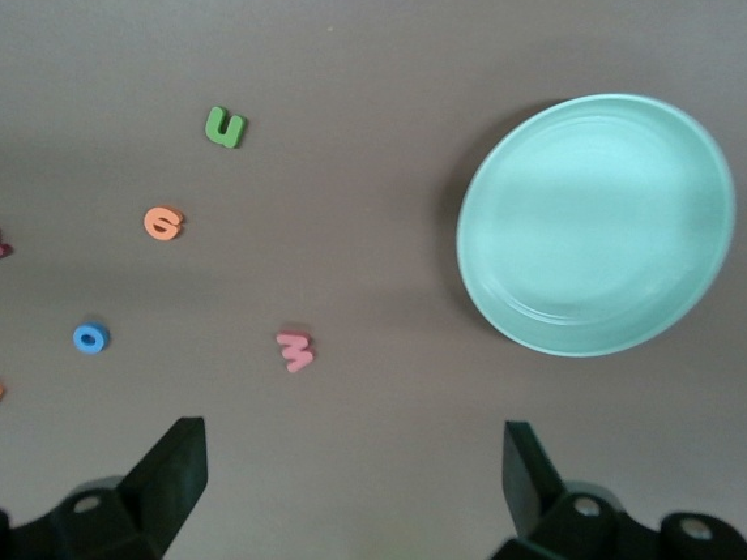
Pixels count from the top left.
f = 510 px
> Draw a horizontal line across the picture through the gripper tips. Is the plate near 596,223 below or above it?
above
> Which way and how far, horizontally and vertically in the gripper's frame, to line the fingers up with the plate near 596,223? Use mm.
168 to the right, 53 up
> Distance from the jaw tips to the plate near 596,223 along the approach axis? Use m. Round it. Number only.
0.23
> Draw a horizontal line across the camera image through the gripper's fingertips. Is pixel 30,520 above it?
no
